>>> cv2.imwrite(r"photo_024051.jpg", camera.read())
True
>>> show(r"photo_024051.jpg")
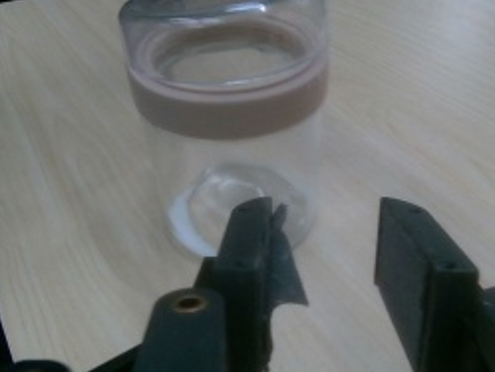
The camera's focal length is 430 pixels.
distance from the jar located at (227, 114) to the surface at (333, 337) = 10.1 cm.
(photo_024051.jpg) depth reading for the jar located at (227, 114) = 14.4 cm.
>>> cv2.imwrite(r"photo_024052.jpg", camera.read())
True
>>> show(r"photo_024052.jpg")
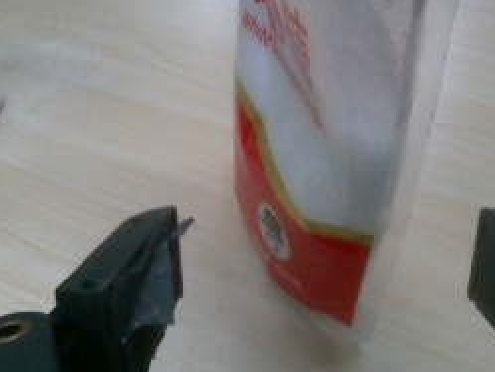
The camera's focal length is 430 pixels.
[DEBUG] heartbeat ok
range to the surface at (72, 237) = 20.4 cm.
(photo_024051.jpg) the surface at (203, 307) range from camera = 7.2 cm.
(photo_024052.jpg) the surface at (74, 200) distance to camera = 22.3 cm.
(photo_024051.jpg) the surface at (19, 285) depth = 21.1 cm.
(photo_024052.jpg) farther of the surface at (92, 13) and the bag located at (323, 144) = The surface at (92, 13).
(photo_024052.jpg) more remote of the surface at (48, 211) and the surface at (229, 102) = The surface at (229, 102).
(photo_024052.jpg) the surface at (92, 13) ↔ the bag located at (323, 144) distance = 34.4 cm.
